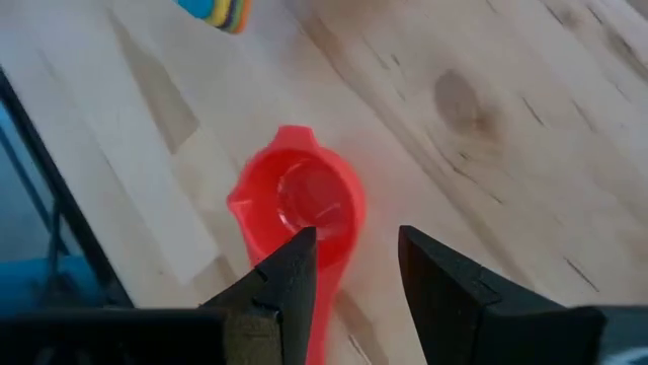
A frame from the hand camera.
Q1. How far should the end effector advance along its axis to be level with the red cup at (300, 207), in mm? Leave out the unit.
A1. 49

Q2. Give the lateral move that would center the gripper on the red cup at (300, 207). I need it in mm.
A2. left: 25

